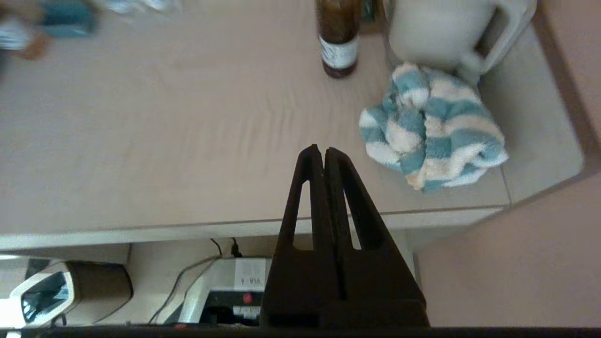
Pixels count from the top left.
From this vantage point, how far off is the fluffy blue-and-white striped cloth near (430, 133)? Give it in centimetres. approximately 40.9 cm
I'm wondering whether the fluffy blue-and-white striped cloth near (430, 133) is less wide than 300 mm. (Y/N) Y
